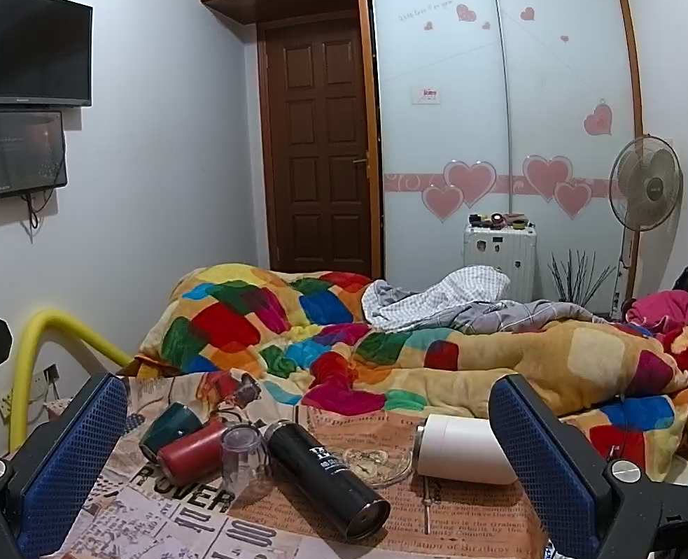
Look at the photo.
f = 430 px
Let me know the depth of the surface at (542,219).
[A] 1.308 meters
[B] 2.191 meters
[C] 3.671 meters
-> B
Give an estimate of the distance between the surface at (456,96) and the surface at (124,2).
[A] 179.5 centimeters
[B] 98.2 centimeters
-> A
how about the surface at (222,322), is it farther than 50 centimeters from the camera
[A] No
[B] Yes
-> B
